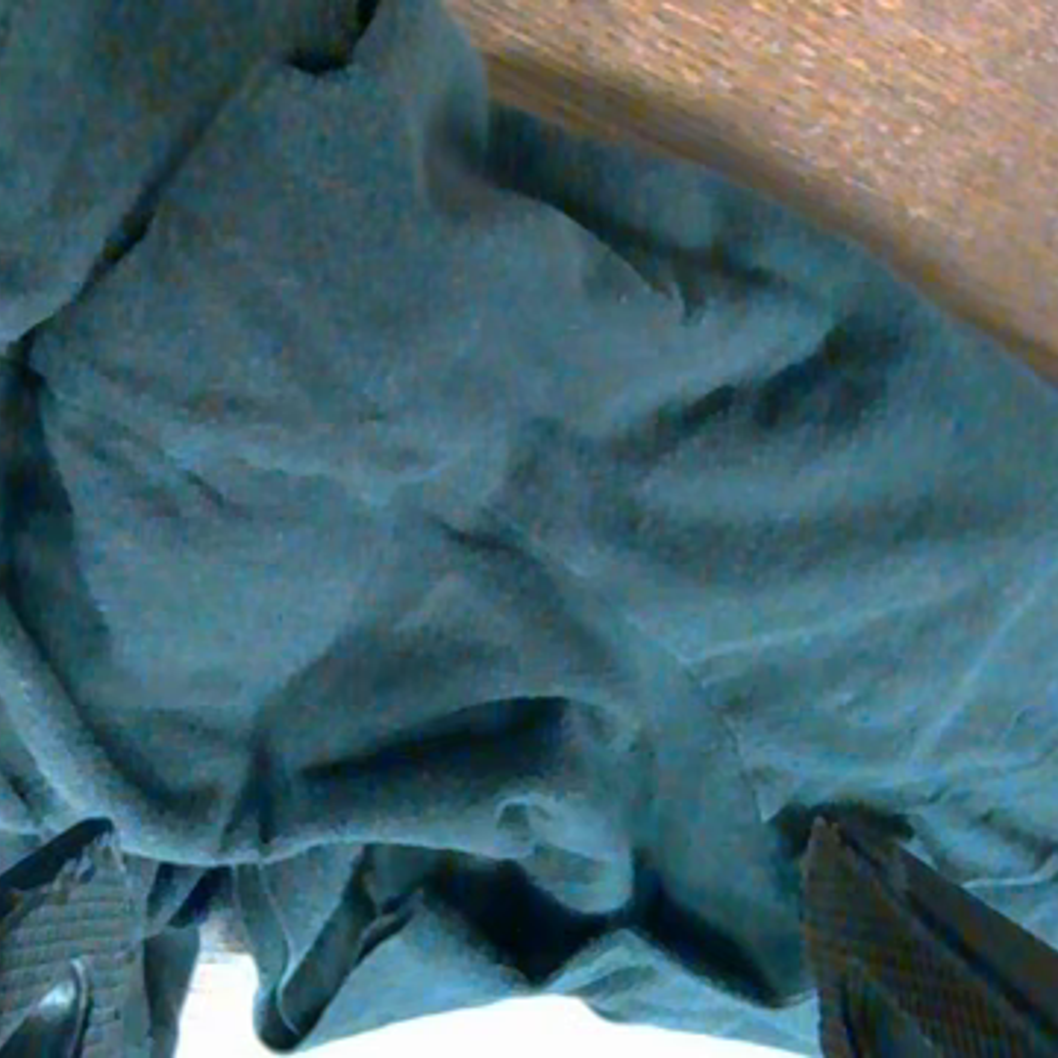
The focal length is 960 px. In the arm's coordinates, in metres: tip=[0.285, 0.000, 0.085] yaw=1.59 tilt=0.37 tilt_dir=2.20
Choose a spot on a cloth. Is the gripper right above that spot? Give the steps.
Cloth: pixel (442, 527)
Spot straight below the gripper: (326, 599)
Error right in the image ≈ 0.023 m
Error up in the image ≈ 0.012 m
Image right, in the arm's axes = (cos(yaw), sin(yaw)) = (cos(1.59), sin(1.59)) = (-0.019, 1.000)
Image up, in the arm's axes = (-sin(yaw), cos(yaw)) = (-1.000, -0.019)
Move = error right × image right + error up × image up = 0.023 × (-0.019, 1.000) + 0.012 × (-1.000, -0.019) = (-0.012, 0.023) m
Goal = tip + move = (0.285, 0.000) + (-0.012, 0.023) = (0.273, 0.023) m
Distance to move = √((-0.012)² + 0.023²) = 0.026 m
Lined up (within 0.02 m)? 0.026 ≥ 0.02, so no
